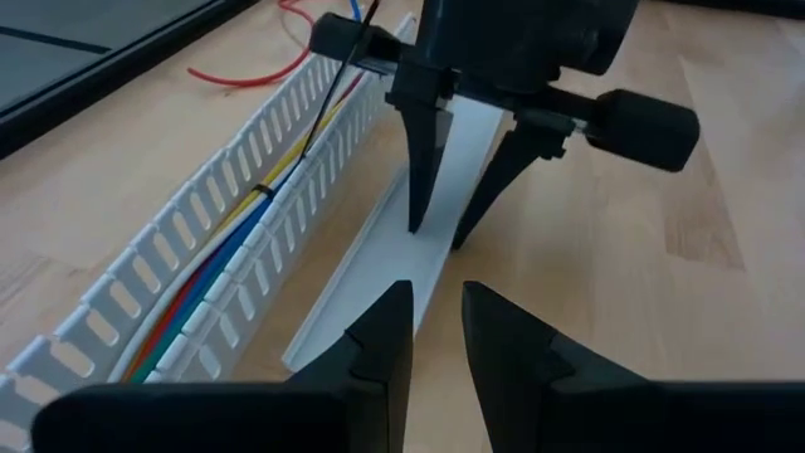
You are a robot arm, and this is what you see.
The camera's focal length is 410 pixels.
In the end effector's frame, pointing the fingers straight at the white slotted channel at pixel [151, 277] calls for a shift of 0.127m left and 0.028m down.
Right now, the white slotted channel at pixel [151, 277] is 0.147m from the gripper tips.
